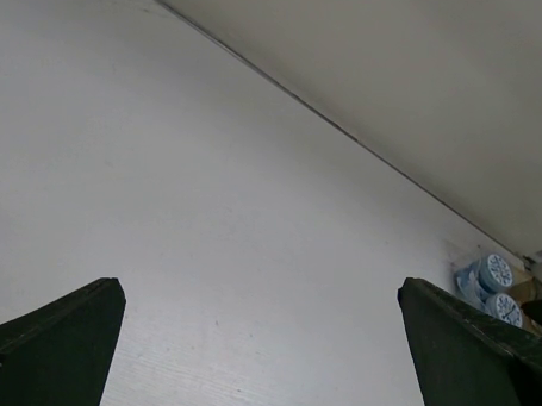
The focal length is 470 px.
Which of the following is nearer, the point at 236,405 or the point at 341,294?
the point at 236,405

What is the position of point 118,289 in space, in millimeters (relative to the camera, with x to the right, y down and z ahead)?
(-49, 28, 148)

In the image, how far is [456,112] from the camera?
775 millimetres

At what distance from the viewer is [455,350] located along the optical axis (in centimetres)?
10.5

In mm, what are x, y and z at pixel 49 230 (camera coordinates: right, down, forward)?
(-207, 26, 436)

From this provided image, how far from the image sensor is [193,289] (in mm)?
493

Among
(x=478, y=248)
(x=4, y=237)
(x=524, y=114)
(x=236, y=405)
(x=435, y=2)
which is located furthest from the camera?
(x=478, y=248)

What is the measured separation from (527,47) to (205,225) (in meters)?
0.52

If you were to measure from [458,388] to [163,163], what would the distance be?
48.8cm

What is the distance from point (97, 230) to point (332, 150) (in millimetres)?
425

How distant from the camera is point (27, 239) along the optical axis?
420 millimetres

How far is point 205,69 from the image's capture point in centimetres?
67.9

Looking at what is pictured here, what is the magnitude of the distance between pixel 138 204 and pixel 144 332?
141 millimetres

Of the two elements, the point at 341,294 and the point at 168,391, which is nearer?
the point at 168,391

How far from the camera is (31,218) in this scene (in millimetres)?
431

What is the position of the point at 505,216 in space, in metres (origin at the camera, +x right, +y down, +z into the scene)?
(0.482, 0.027, 0.945)

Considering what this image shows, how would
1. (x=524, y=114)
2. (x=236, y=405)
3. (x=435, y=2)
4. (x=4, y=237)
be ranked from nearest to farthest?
(x=4, y=237)
(x=236, y=405)
(x=435, y=2)
(x=524, y=114)

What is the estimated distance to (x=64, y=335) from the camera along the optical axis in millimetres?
108

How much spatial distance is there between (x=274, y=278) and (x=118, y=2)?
41.9 centimetres

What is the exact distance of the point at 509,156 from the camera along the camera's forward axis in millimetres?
823

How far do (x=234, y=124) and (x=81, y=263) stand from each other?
0.996 ft

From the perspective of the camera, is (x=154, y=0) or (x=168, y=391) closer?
(x=168, y=391)

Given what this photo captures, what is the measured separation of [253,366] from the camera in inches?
19.28
